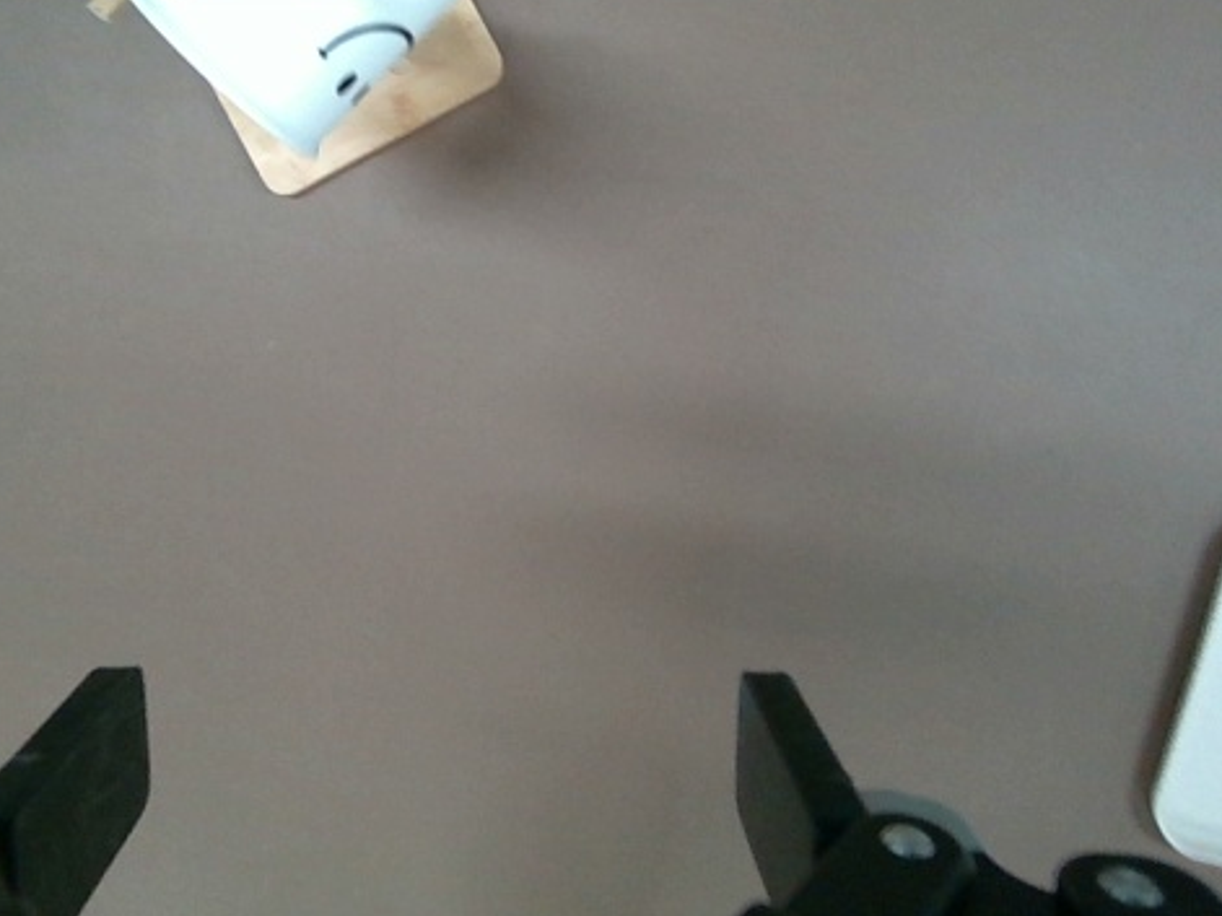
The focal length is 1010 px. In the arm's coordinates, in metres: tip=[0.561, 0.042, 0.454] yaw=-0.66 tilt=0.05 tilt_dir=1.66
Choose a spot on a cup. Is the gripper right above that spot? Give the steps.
Cup: at (294, 35)
Where the gripper would land: (517, 409)
Gap right in the picture ≈ -0.059 m
Gap up in the picture ≈ 0.153 m
Picture right, in the arm's axes = (cos(yaw), sin(yaw)) = (cos(-0.66), sin(-0.66)) = (0.790, -0.613)
Picture up, in the arm's axes = (-sin(yaw), cos(yaw)) = (0.613, 0.790)
Move = gap right * picture right + gap up * picture up = -0.059 * (0.790, -0.613) + 0.153 * (0.613, 0.790) = (0.047, 0.157) m
New position = tip + move = (0.561, 0.042) + (0.047, 0.157) = (0.608, 0.199) m
Length of the move = sqrt(0.047^2 + 0.157^2) = 0.164 m
Lined up (within 0.02 m)? 0.164 >= 0.02, so no
